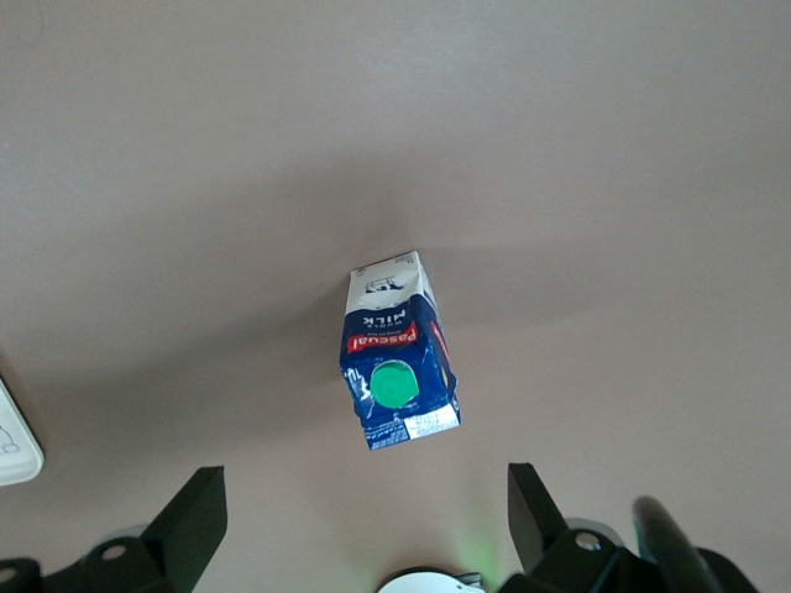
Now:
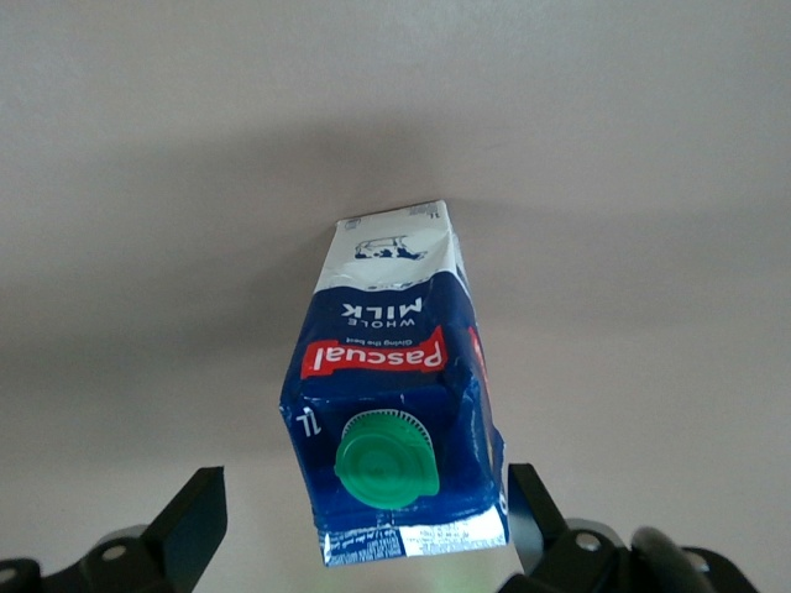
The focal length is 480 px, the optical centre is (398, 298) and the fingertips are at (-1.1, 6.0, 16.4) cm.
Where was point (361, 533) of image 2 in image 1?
[386, 427]
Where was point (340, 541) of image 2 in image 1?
[376, 433]
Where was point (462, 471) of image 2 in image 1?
[430, 385]
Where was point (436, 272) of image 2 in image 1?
[412, 295]
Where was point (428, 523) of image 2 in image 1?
[418, 414]
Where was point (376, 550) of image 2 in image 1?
[395, 437]
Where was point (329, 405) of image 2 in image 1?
[363, 364]
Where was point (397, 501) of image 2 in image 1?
[401, 401]
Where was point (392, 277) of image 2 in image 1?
[388, 301]
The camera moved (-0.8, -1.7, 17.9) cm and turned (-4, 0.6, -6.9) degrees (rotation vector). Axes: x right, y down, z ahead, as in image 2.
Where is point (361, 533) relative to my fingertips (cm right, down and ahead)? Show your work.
In image 1: (386, 427)
Lens distortion: small
With the camera's turn undone = (386, 427) rotated by (4, -0.6, 6.9) degrees = (368, 389)
Shift in y = 389 - 533 = -144 px
Pixels from centre = 389 - 298 = 91 px
Depth = (focal length × move down - pixels from centre × move ahead) / shift = (480 × (-1.7) - 91 × 17.9) / (-144) = (-816 - 1628.9) / (-144) = -2444.9 / (-144) = 17.0 cm
Right of the camera = (x - centre x) × depth / focal length = (361 - 398) × 17.0 / 480 = -1.3 cm
Down from the camera = (y - centre y) × depth / focal length = (533 - 298) × 17.0 / 480 = 8.3 cm
From the fingertips = (right, down, depth) - fingertips = (-1.3, 8.3, 17.0) - (-1.1, 6.0, 16.4) = (-0.2, 2.3, 0.6) cm
Would the fingertips close on that exact spot? no
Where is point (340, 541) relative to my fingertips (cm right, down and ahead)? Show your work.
In image 1: (376, 433)
Lens distortion: small
With the camera's turn undone = (376, 433) rotated by (4, -0.6, 6.9) degrees = (358, 394)
Shift in y = 394 - 541 = -147 px
Pixels from centre = 394 - 298 = 96 px
Depth = (focal length × move down - pixels from centre × move ahead) / shift = (480 × (-1.7) - 96 × 17.9) / (-147) = (-816 - 1718.4) / (-147) = -2534.4 / (-147) = 17.2 cm
Right of the camera = (x - centre x) × depth / focal length = (340 - 398) × 17.2 / 480 = -2.1 cm
Down from the camera = (y - centre y) × depth / focal length = (541 - 298) × 17.2 / 480 = 8.7 cm
From the fingertips = (right, down, depth) - fingertips = (-2.1, 8.7, 17.2) - (-1.1, 6.0, 16.4) = (-1.0, 2.7, 0.8) cm
Would the fingertips close on that exact spot? no
